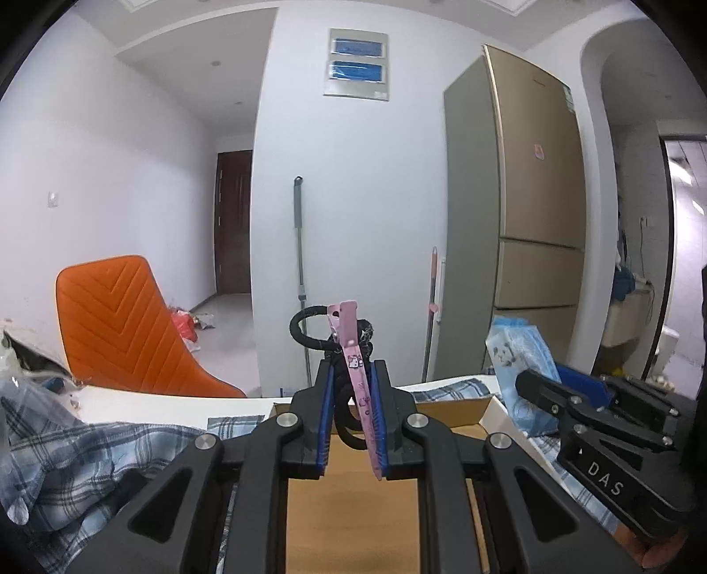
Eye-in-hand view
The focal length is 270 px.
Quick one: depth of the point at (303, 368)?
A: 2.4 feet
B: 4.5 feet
B
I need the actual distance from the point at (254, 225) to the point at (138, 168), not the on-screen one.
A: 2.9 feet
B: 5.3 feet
B
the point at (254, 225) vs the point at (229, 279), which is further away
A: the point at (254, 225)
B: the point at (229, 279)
B
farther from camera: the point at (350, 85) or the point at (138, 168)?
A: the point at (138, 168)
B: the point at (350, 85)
A
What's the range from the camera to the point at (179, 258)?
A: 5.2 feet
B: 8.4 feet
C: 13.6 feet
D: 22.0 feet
B
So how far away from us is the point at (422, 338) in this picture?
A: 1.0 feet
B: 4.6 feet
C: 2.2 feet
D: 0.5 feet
B
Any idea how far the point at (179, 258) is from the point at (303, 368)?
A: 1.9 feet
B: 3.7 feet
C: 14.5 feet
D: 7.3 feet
D
